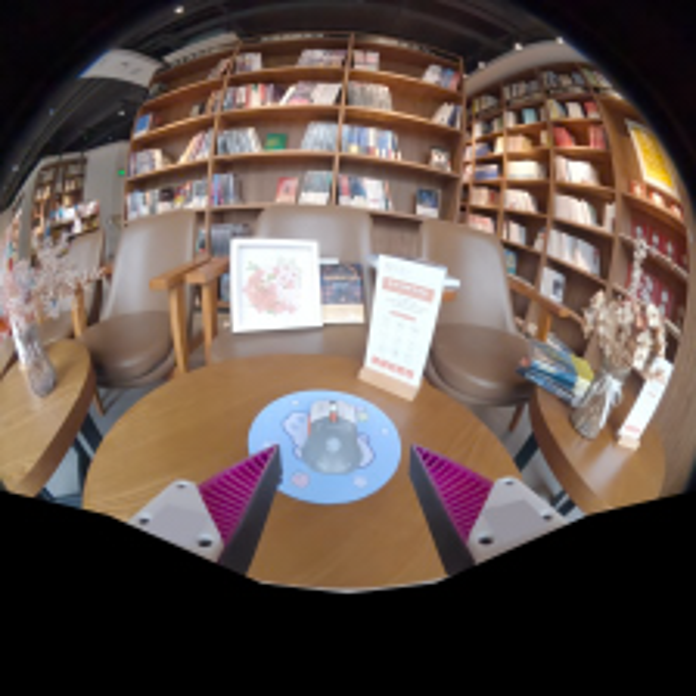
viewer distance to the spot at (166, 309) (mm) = 902
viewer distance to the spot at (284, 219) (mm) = 932
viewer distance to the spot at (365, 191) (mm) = 1594
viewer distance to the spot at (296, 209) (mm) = 937
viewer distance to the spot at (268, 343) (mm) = 737
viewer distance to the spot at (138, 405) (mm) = 332
